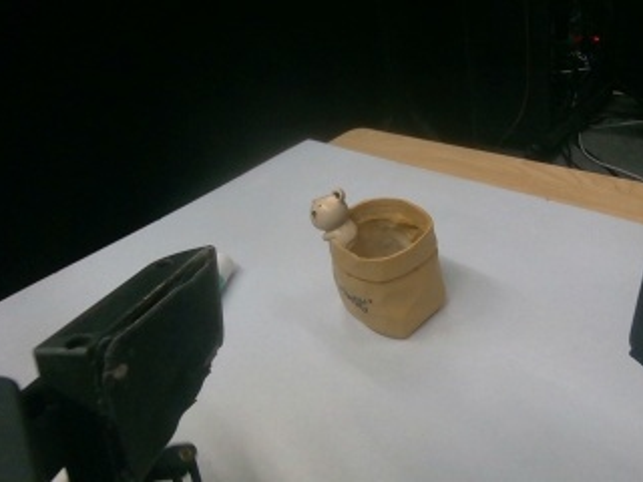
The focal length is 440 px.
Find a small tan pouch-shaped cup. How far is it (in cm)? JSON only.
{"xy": [388, 266], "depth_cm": 27.6}
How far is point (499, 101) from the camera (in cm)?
153.1
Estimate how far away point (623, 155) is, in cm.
162.3
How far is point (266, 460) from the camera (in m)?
0.262
